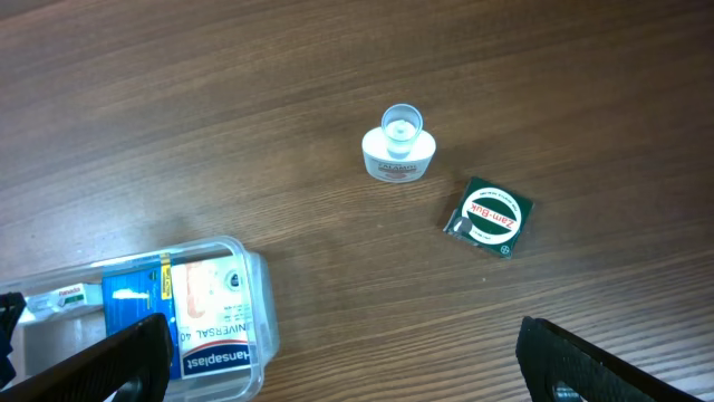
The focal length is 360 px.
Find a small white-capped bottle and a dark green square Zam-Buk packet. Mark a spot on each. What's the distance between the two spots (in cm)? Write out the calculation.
Small white-capped bottle: pixel (397, 144), depth ~ 28.5 cm
Dark green square Zam-Buk packet: pixel (486, 222), depth ~ 35.6 cm
Offset in the image plane ~ 11.7 cm
Depth offset = 35.6 - 28.5 = 7.1 cm
Distance = sqrt(offset in the image plane**2 + depth offset**2) = sqrt(11.7**2 + 7.1**2) = 13.7 cm
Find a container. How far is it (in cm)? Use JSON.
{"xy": [48, 341], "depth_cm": 39.8}
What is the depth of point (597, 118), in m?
0.40
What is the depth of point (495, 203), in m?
0.36
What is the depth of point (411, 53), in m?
0.43
